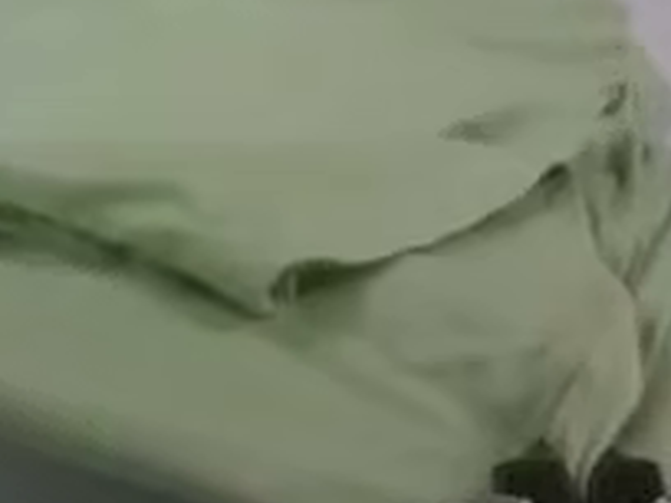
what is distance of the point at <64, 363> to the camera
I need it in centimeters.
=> 27.2 centimeters
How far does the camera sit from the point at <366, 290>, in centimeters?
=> 29.4 centimeters
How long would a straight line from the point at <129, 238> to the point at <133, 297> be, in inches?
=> 0.6 inches
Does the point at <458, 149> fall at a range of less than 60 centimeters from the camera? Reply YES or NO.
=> YES
